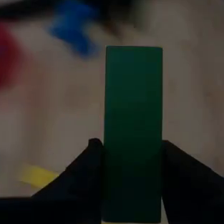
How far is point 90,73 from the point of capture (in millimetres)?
396

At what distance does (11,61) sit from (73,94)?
0.565 feet

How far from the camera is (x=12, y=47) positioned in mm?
468

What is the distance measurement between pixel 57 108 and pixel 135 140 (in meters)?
0.300

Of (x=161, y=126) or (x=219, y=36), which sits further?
(x=219, y=36)

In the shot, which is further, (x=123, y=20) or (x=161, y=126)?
(x=123, y=20)

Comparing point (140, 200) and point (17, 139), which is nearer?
point (140, 200)

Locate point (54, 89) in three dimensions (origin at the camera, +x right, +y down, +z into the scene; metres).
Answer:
(-0.101, -0.040, 0.403)

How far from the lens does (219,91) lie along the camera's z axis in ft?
1.021

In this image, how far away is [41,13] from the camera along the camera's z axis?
0.529m

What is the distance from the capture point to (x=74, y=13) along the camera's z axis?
0.447m

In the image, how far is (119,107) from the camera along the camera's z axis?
0.318ft

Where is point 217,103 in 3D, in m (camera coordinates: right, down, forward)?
(0.138, -0.011, 0.304)

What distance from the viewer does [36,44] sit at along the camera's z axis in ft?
1.582

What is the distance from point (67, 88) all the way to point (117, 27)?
5.92 inches

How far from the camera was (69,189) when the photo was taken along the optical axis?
0.062 meters

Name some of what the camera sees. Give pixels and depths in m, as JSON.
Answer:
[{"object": "long green block", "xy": [132, 118], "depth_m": 0.096}]

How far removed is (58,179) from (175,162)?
0.040 meters
